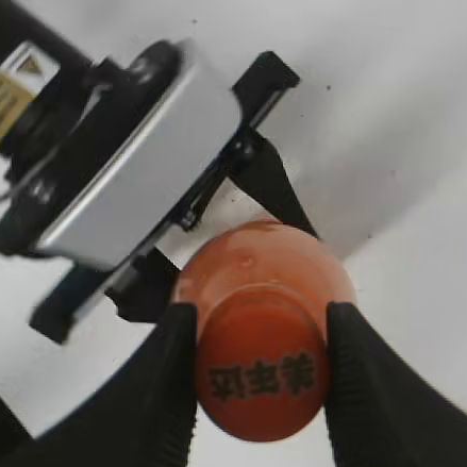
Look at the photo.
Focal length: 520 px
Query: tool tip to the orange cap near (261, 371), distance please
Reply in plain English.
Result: The orange cap near (261, 371) is located 1.8 centimeters from the end effector's fingertips.
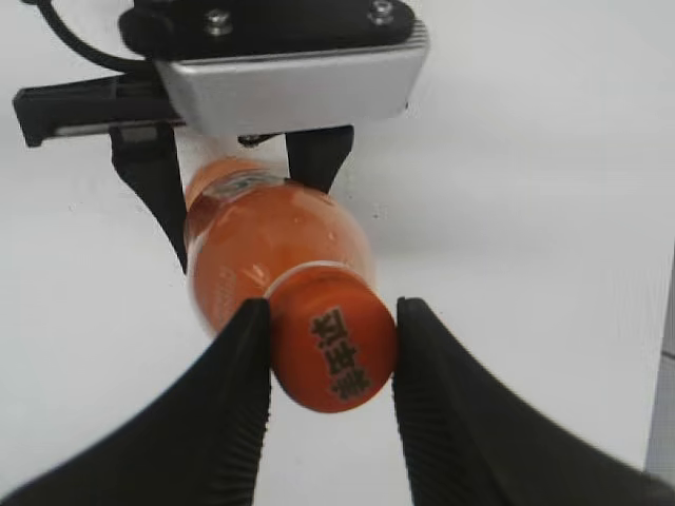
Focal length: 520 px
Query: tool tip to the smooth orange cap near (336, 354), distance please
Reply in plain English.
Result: The smooth orange cap near (336, 354) is located 1.2 centimeters from the end effector's fingertips.
